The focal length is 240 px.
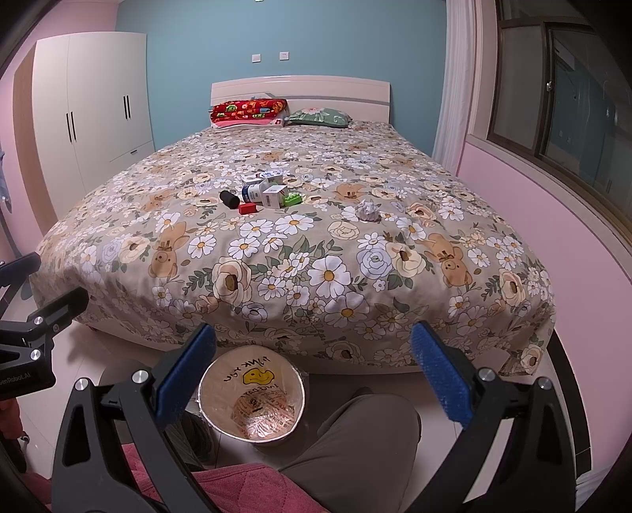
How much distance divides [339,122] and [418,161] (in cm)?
100.7

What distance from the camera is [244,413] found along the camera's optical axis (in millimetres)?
650

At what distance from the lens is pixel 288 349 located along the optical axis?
55.0 centimetres

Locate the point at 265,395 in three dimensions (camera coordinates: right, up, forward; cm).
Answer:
(-15.6, -44.7, 69.2)

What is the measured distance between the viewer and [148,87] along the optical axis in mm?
1818

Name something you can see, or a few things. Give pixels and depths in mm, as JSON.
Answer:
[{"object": "bin", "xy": [252, 399], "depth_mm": 682}, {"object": "bed", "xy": [316, 276], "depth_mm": 430}, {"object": "crumpled paper", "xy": [368, 209], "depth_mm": 527}]

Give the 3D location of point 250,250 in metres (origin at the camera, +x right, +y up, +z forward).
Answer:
(-0.121, 0.016, 0.459)

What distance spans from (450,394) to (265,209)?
0.59 m

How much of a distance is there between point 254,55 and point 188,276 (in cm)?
246.2

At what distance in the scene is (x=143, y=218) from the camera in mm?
569

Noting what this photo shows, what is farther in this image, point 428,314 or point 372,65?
point 372,65

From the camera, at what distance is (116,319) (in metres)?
0.51

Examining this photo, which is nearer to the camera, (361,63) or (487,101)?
(487,101)

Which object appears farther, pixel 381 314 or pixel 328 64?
pixel 328 64

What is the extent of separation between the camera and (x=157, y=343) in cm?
58.1

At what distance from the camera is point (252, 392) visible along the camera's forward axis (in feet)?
2.23

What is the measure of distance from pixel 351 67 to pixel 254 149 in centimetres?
156.5

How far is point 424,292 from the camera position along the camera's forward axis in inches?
16.23
